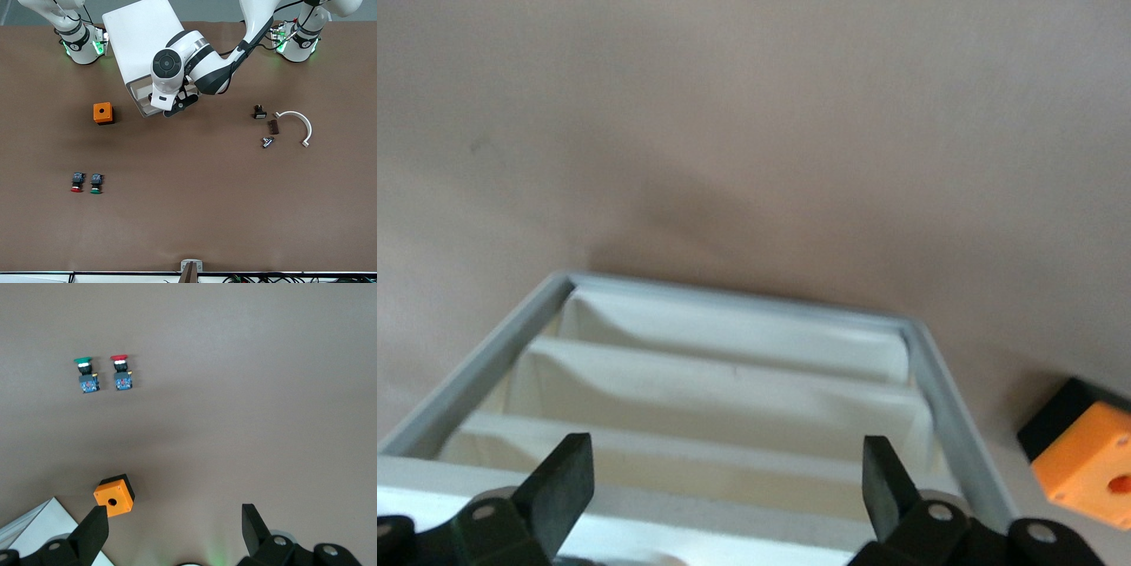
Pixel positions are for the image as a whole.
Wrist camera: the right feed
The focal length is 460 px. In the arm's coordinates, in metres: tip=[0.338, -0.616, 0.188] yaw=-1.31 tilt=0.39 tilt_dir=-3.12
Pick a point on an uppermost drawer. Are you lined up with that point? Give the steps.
Uppermost drawer: at (732, 535)
Spot straight below the gripper: (767, 251)
Offset right in the image ~ 0.002 m
Offset up in the image ~ -0.020 m
Image right, in the arm's axes = (cos(yaw), sin(yaw)) = (cos(-1.31), sin(-1.31)) = (0.258, -0.966)
Image up, in the arm's axes = (-sin(yaw), cos(yaw)) = (0.966, 0.258)
Move = offset right * image right + offset up * image up = 0.002 * (0.258, -0.966) + (-0.020) * (0.966, 0.258) = (-0.019, -0.007) m
Target = tip + move = (0.338, -0.616) + (-0.019, -0.007) = (0.319, -0.623) m
Distance to move = sqrt((-0.019)**2 + (-0.007)**2) = 0.02025 m
Lined up (within 0.02 m)? 0.02025 >= 0.02, so no
